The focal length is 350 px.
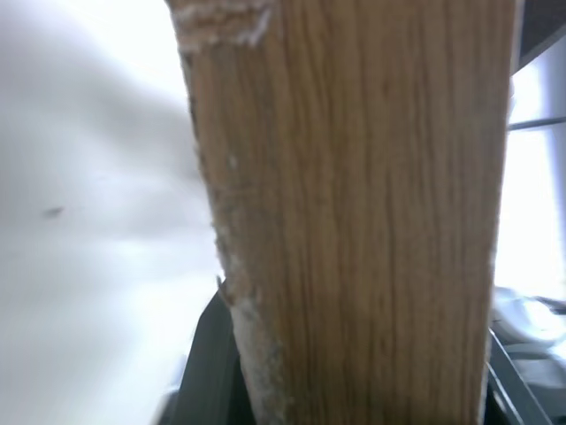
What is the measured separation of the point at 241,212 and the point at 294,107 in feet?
0.051

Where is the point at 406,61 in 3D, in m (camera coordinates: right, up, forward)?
(0.015, 0.018, 0.041)

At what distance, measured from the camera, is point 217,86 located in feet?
0.145

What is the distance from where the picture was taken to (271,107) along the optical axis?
1.73 inches

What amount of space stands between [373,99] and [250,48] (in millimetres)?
16

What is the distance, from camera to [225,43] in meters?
0.042

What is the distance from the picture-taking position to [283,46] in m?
0.042

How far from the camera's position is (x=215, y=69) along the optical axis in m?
0.043

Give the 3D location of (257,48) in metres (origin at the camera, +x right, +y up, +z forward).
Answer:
(-0.003, 0.020, 0.042)

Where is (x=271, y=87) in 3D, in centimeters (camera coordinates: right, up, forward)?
(-0.1, 1.6, 4.3)

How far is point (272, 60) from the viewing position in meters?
0.043

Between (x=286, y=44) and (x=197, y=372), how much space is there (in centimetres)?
5.3

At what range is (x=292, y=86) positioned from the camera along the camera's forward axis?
1.70 inches

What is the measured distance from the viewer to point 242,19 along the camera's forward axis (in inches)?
1.64

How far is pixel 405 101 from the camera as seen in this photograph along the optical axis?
42 mm
